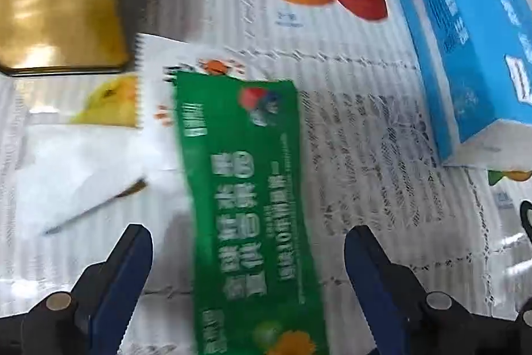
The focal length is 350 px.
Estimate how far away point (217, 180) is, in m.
0.140
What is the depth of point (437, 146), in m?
0.182
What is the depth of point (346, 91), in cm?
18.8
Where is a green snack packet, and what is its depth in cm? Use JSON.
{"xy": [259, 309], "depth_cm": 12.9}
